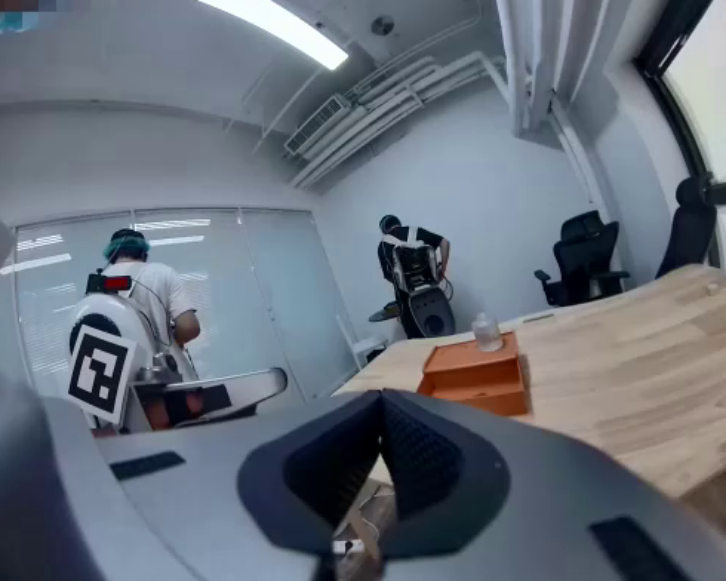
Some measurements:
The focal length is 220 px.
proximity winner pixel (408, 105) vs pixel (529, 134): Pixel (529, 134).
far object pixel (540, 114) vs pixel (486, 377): Pixel (540, 114).
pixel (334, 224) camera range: 3.05 m.
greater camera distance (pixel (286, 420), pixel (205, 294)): Pixel (205, 294).
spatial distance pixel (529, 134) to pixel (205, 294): 3.47 m.
